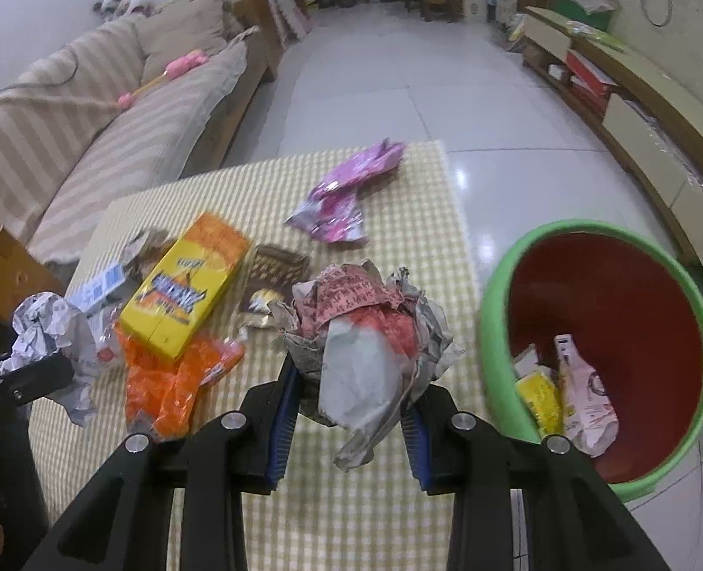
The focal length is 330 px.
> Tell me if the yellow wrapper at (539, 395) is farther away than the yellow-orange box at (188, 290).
Yes.
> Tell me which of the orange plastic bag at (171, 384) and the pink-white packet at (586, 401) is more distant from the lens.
pink-white packet
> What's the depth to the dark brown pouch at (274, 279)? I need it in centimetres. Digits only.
26.7
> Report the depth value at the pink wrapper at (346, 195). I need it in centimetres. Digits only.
31.5
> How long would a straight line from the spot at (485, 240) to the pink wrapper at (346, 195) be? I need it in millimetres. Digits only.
635
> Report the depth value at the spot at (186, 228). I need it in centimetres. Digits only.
36.3
